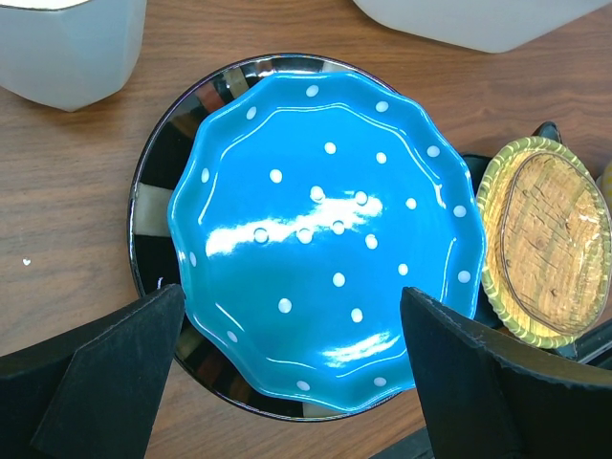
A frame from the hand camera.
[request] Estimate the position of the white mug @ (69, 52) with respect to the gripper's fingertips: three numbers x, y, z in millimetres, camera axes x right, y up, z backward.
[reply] -84, 93, 8
